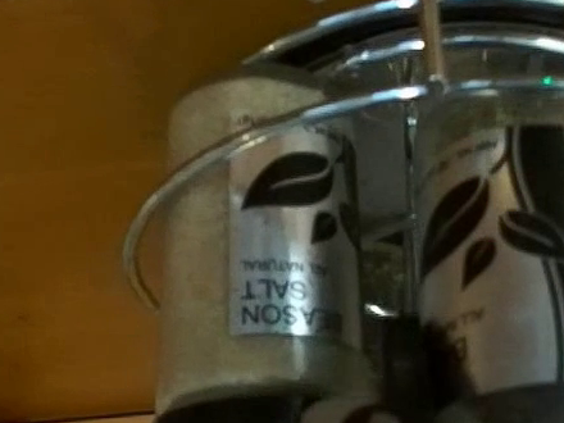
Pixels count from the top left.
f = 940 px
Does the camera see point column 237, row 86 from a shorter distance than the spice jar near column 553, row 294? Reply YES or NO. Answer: NO.
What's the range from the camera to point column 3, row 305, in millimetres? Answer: 377 mm.
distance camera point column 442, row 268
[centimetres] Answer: 16.2 cm.
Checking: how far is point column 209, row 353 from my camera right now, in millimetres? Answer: 172 mm.
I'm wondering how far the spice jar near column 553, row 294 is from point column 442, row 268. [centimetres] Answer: 2.1 cm.
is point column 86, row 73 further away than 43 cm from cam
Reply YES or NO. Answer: NO.
